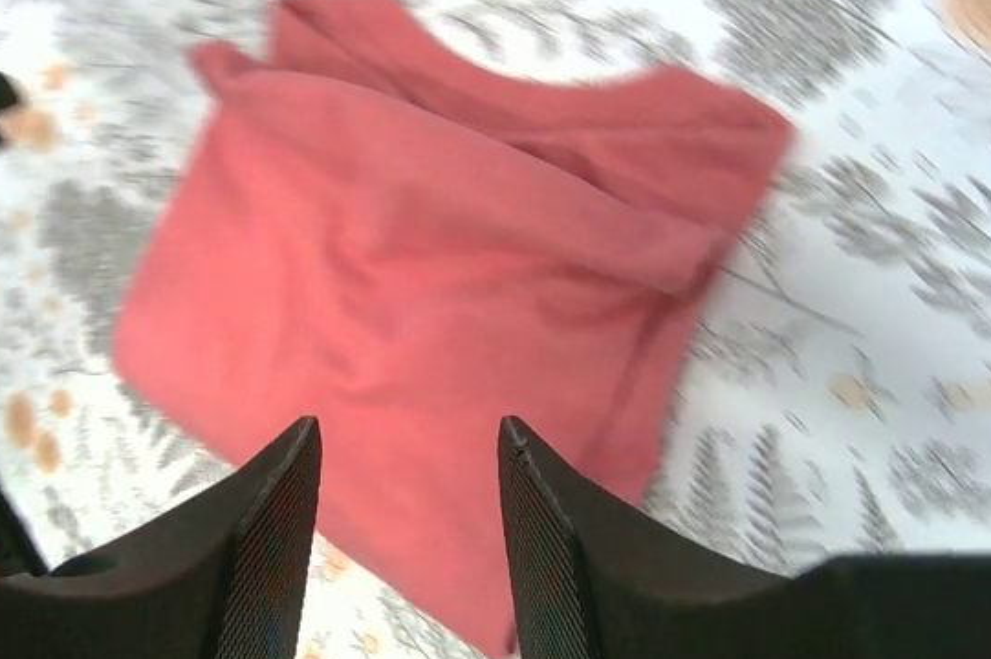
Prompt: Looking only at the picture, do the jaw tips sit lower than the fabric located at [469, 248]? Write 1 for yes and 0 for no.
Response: 1.

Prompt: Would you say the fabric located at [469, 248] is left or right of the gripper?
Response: Pretty sure it's right.

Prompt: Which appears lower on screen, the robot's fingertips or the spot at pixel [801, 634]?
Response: In the picture, the spot at pixel [801, 634] appears lower than the robot's fingertips.

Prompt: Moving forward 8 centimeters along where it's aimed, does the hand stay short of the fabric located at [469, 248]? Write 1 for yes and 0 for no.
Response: 1

